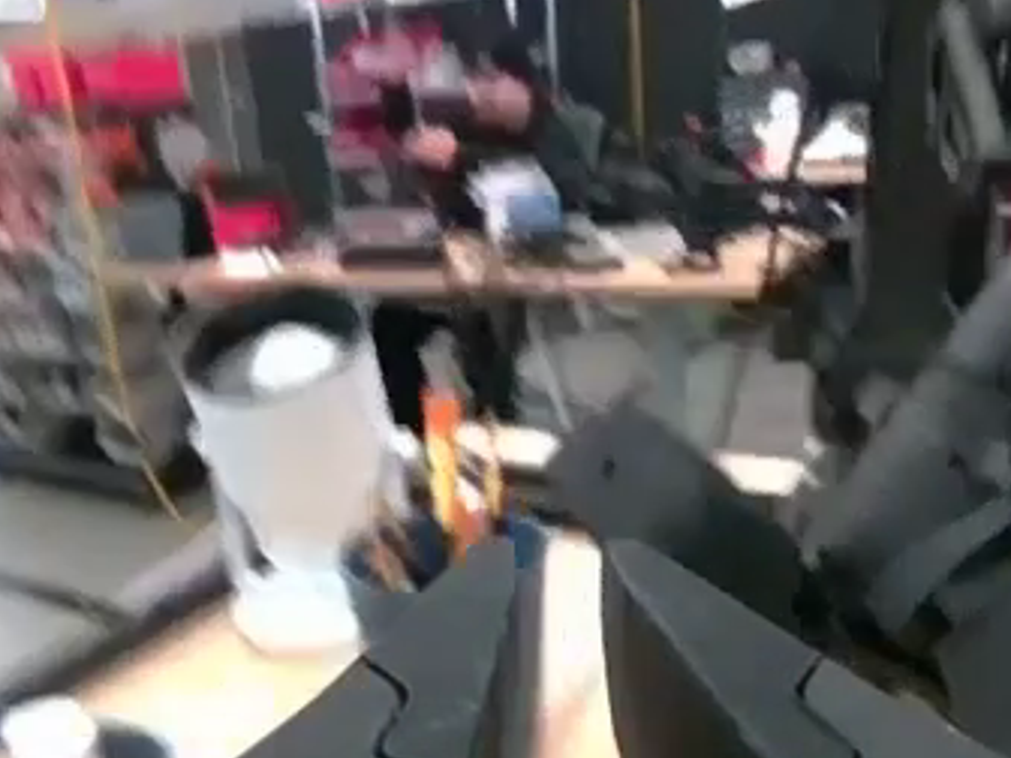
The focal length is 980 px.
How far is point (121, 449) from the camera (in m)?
2.993
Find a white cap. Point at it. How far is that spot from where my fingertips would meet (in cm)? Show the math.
Where the fingertips would meet: at (564, 590), depth ~ 11.0 cm
White cap: at (49, 729), depth ~ 33.0 cm
Forward = object depth - fingertip depth = 33.0 - 11.0 = 22.0 cm
Right of the fingertips ~ -15.5 cm
Down from the fingertips ~ 8.6 cm
Straight-line distance = sqrt(forward**2 + right**2 + down**2) = sqrt(22.0**2 + (-15.5)**2 + 8.6**2) = 28.3 cm
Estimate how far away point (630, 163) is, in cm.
217.6
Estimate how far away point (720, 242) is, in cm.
209.5
